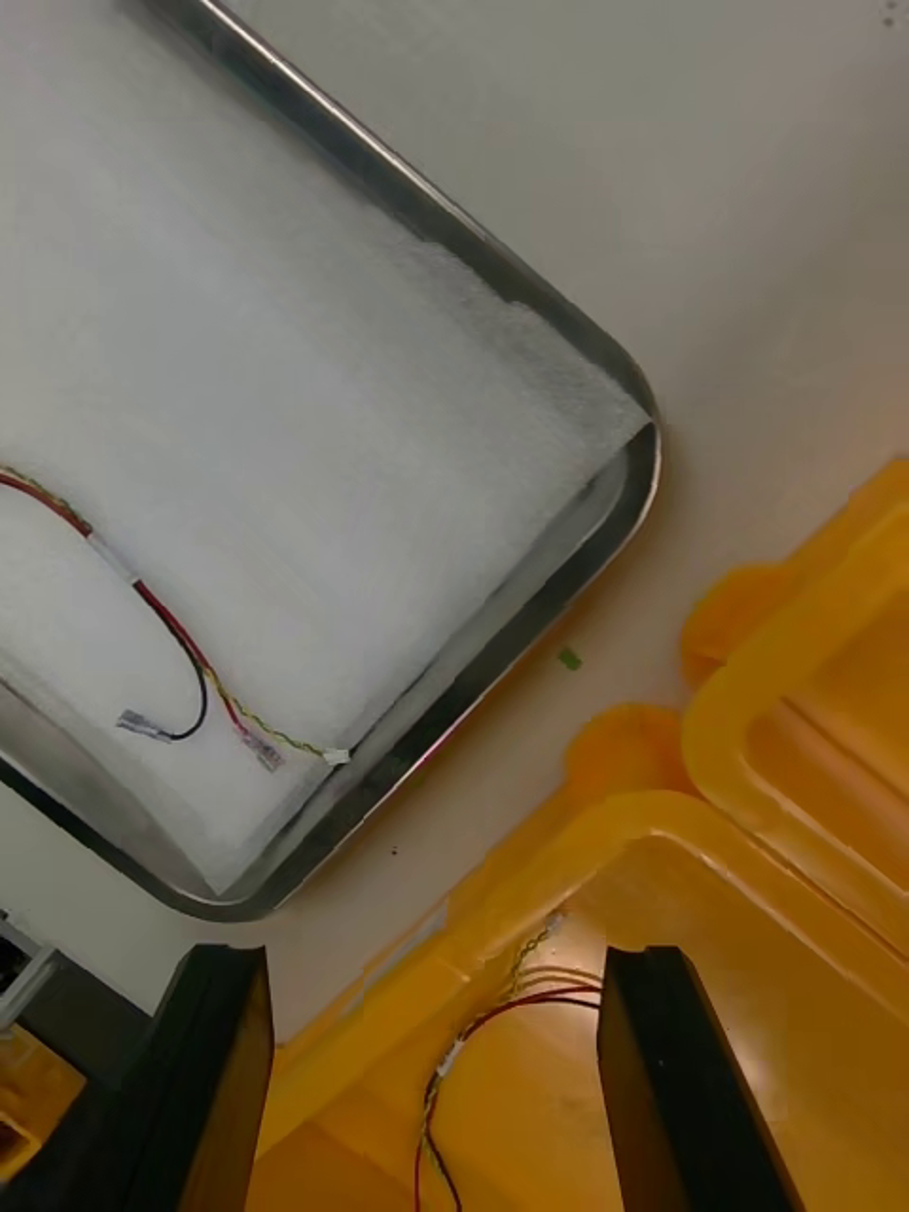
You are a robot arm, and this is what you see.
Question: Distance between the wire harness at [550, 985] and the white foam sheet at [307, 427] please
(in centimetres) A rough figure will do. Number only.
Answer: 24

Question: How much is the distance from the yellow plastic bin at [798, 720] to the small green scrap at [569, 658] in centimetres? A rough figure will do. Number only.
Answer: 8

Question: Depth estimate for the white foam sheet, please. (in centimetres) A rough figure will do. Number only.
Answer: 24

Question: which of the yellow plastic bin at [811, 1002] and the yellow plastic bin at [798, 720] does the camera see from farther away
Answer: yellow plastic bin at [811, 1002]

